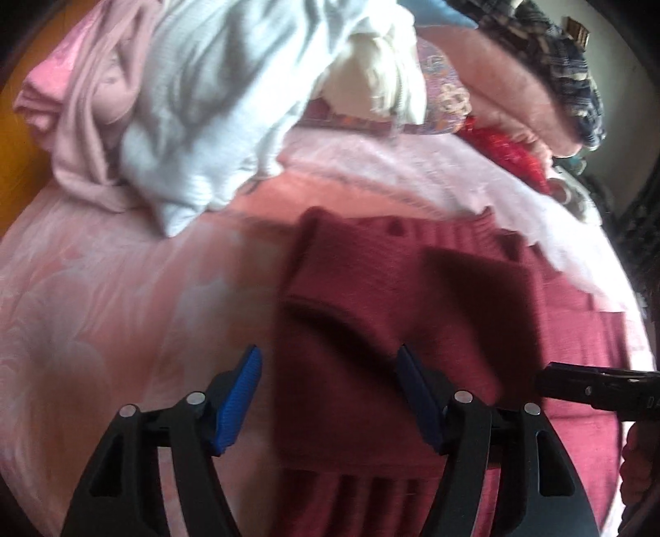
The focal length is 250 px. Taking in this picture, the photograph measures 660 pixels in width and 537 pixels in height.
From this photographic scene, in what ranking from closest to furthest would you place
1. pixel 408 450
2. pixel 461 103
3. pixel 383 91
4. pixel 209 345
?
pixel 408 450, pixel 209 345, pixel 383 91, pixel 461 103

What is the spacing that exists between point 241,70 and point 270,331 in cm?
21.1

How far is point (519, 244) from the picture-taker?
23.9cm

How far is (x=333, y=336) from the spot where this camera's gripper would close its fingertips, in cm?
0.6

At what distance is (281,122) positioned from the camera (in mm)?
214

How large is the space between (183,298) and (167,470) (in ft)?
0.42

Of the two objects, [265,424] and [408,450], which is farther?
[265,424]

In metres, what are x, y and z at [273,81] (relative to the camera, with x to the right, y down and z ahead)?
(-0.044, -0.158, 0.152)

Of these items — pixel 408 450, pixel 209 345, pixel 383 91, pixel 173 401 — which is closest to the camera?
pixel 408 450

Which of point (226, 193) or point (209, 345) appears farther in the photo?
point (226, 193)

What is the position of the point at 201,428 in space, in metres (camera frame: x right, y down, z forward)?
(-0.040, 0.046, 0.062)

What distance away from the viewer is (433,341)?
13.9 centimetres

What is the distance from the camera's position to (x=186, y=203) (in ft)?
0.61

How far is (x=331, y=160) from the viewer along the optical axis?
0.30 m

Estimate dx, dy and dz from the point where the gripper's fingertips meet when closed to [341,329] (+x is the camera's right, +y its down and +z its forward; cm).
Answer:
(0.7, -0.9, 0.1)

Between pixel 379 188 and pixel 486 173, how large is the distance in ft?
0.97

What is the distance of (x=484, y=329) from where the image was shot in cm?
14.3

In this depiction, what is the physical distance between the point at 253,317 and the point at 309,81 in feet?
0.70

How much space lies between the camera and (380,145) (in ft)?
1.15

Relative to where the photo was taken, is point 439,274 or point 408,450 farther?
point 439,274

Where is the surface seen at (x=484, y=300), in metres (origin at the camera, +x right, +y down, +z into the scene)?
(0.105, 0.013, 0.148)

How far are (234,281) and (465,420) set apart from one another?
17.7 cm

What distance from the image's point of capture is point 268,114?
0.17 meters

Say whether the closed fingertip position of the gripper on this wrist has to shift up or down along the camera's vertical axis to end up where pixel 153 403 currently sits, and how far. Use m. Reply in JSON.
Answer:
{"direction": "down", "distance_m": 0.046}

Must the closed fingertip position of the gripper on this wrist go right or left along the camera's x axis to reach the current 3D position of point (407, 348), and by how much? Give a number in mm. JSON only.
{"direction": "right", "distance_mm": 36}

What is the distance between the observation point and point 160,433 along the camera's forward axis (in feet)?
0.19

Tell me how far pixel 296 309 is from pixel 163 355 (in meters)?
0.11
